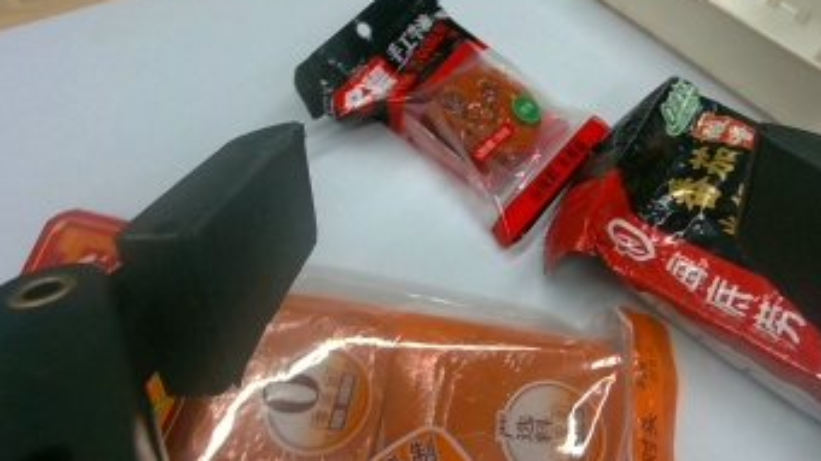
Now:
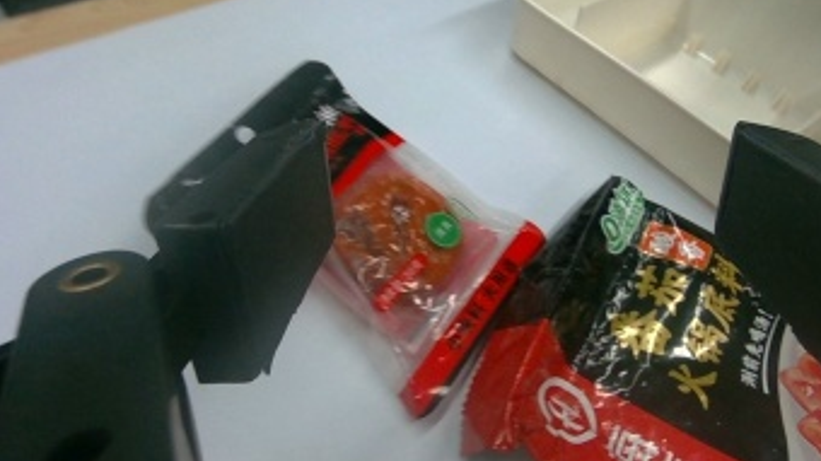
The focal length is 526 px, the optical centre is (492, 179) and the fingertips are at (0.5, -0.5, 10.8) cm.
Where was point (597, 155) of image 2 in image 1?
[656, 69]
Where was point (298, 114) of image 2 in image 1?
[403, 18]
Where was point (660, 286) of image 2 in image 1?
[712, 160]
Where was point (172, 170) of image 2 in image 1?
[311, 51]
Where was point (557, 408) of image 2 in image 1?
[622, 239]
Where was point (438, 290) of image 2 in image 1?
[521, 157]
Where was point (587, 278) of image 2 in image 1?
[649, 153]
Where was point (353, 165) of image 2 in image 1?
[450, 59]
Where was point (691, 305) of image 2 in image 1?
[739, 174]
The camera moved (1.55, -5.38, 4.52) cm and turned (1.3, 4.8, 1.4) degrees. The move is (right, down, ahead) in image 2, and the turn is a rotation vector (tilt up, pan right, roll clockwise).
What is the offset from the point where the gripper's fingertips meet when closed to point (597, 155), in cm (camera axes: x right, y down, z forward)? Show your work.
In image 1: (656, 69)
Lens distortion: small
With the camera's turn undone = (656, 69) rotated by (-1.3, -4.8, -1.4) degrees = (606, 80)
Disparity in y = 80 - 155 = -75 px
Pixels from centre = 80 - 179 = -99 px
Depth = (focal length × move down - pixels from centre × move ahead) / disparity = (526 × (-5.38) - (-99) × 4.52) / (-75) = (-2829.88 - (-447.48)) / (-75) = -2382.4 / (-75) = 31.8 cm
Right of the camera = (x - centre x) × depth / focal length = (597 - 492) × 31.8 / 526 = 6.3 cm
Down from the camera = (y - centre y) × depth / focal length = (155 - 179) × 31.8 / 526 = -1.5 cm
From the fingertips = (right, down, depth) - fingertips = (6.3, -1.5, 31.8) - (0.5, -0.5, 10.8) = (5.8, -1.0, 21.0) cm
Between the fingers? no
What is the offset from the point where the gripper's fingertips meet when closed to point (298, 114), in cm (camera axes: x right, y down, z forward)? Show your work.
In image 1: (403, 18)
Lens distortion: small
With the camera's turn undone = (403, 18) rotated by (-1.3, -4.8, -1.4) degrees = (354, 31)
Disparity in y = 31 - 114 = -83 px
Pixels from centre = 31 - 179 = -148 px
Depth = (focal length × move down - pixels from centre × move ahead) / disparity = (526 × (-5.38) - (-148) × 4.52) / (-83) = (-2829.88 - (-668.96)) / (-83) = -2160.92 / (-83) = 26.0 cm
Right of the camera = (x - centre x) × depth / focal length = (298 - 492) × 26.0 / 526 = -9.6 cm
Down from the camera = (y - centre y) × depth / focal length = (114 - 179) × 26.0 / 526 = -3.2 cm
From the fingertips = (right, down, depth) - fingertips = (-9.6, -3.2, 26.0) - (0.5, -0.5, 10.8) = (-10.1, -2.7, 15.2) cm
Between the fingers? no
